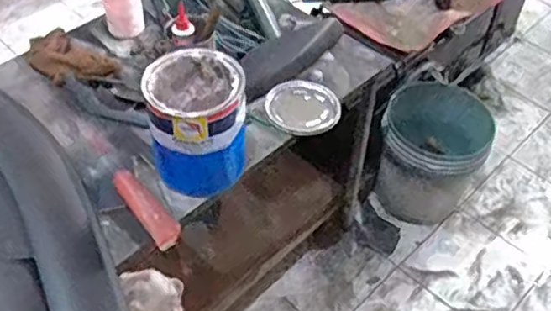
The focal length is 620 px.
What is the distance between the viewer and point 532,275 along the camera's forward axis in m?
1.952

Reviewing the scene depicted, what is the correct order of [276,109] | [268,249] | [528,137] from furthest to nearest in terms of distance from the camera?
[528,137] → [268,249] → [276,109]

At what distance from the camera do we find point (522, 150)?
95.56 inches

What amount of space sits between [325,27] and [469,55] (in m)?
1.181

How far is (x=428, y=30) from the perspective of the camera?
1.996m

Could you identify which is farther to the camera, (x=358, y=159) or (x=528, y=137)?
(x=528, y=137)

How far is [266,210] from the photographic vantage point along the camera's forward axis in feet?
5.902

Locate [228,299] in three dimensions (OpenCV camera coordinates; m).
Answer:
(-0.118, 0.364, 1.558)

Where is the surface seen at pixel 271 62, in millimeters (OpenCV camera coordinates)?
(-9, -211, 1400)

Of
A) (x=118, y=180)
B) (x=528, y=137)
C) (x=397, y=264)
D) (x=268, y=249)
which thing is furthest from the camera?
(x=528, y=137)

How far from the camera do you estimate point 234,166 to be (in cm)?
116.5

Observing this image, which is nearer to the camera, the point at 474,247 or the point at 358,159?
the point at 358,159

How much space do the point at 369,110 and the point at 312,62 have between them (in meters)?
0.375

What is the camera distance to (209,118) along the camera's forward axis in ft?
3.292

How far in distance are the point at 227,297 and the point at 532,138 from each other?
1.547 metres

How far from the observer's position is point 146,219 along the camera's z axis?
1081 millimetres

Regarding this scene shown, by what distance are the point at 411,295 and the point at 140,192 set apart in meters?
1.037

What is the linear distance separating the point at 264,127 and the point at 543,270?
1204 millimetres

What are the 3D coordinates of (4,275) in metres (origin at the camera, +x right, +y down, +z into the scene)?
(-0.437, 0.193, 0.998)

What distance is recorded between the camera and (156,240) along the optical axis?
1.067 metres

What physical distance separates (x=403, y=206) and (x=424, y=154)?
18.4 centimetres

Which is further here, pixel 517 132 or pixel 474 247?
pixel 517 132

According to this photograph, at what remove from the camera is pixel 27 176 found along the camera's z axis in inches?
44.41
